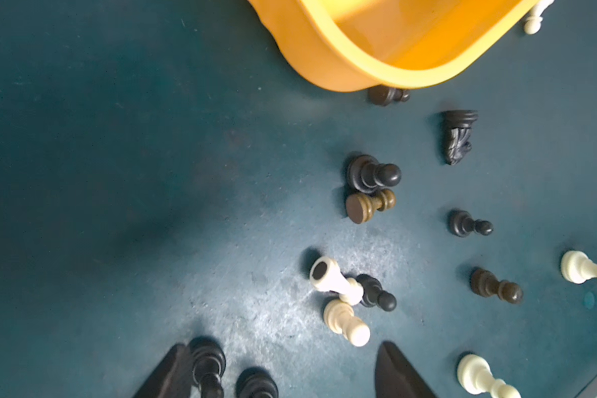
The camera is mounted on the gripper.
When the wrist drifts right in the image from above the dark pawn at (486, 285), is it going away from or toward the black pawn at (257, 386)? away from
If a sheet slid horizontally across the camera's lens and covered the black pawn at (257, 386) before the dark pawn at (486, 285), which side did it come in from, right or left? left
